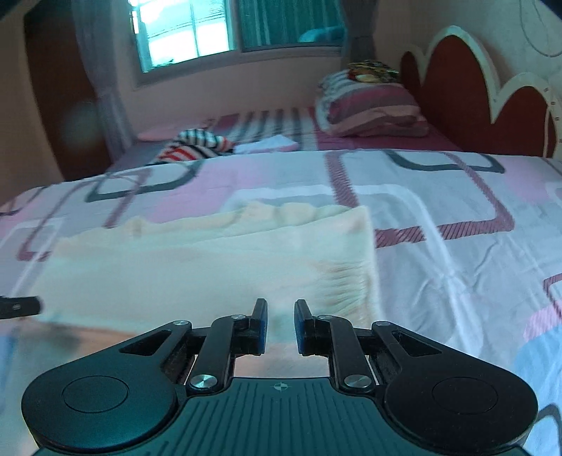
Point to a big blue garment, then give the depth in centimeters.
no big blue garment in this image
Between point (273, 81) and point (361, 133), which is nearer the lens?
point (361, 133)
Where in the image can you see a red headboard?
(467, 84)
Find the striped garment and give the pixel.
(197, 141)
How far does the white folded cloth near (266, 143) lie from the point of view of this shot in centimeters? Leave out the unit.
106.8
